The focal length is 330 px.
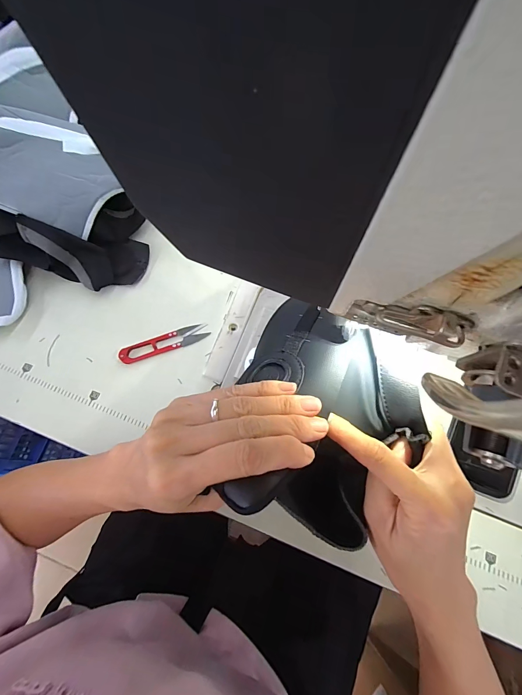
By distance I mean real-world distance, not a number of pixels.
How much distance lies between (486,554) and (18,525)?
468 mm

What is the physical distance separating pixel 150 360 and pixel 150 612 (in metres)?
0.28

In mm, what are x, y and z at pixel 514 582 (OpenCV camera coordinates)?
(273, 253, 359)

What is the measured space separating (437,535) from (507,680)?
0.78 metres

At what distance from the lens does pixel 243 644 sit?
0.42 meters

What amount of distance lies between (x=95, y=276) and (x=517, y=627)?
2.084 ft

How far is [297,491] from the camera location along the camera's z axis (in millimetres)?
240

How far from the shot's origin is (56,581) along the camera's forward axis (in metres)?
0.50

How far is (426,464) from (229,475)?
127mm

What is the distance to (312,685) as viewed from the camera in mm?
428

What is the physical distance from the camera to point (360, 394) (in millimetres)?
244

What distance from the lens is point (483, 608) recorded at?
351mm

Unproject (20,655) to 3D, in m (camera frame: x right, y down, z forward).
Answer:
(-0.160, 0.205, 0.222)

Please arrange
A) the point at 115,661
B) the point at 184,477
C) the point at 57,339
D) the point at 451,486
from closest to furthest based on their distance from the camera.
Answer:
the point at 184,477
the point at 451,486
the point at 115,661
the point at 57,339

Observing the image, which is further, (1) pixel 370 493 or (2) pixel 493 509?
(2) pixel 493 509

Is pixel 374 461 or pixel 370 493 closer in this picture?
pixel 374 461

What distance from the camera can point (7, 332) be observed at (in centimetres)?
44.0

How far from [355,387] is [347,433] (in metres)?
0.04

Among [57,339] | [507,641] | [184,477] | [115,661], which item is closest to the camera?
[184,477]

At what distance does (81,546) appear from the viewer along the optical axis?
524 mm

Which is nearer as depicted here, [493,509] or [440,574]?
[440,574]

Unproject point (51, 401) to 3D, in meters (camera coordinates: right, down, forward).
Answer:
(-0.268, 0.070, 0.427)

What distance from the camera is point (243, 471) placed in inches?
7.01
